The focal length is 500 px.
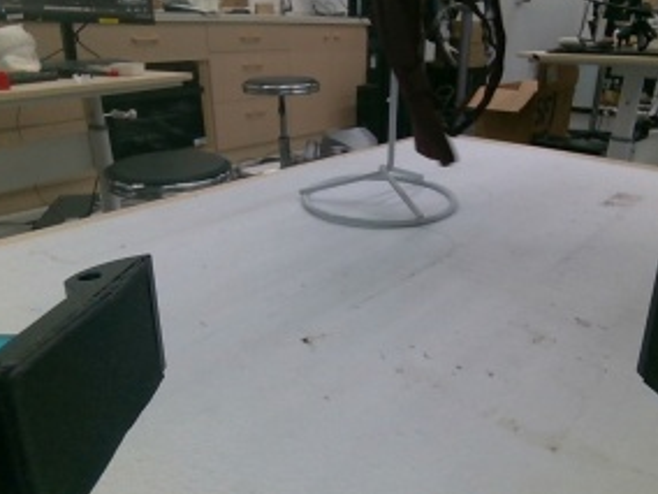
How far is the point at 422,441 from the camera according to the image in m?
0.19

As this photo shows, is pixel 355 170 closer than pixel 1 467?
No

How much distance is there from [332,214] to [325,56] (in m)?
3.06

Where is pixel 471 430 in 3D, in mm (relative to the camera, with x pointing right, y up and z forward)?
(56, -72, 194)

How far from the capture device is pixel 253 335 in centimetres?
26.0

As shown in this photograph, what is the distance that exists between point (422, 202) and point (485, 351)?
222 millimetres

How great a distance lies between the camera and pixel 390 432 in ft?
0.64

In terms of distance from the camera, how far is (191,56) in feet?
8.75

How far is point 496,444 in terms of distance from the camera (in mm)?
187

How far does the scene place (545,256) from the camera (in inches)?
13.39

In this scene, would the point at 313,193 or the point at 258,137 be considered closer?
the point at 313,193

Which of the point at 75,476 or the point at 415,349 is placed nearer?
the point at 75,476

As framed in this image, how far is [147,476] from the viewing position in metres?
0.18

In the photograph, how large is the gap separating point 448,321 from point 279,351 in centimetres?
9.1

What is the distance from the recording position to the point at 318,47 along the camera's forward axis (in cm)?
317.9

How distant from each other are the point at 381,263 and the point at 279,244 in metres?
0.08

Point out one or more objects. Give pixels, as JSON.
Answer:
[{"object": "hanging bow tie", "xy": [415, 77]}]

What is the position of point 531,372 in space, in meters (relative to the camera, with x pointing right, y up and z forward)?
(0.093, -0.057, 0.226)
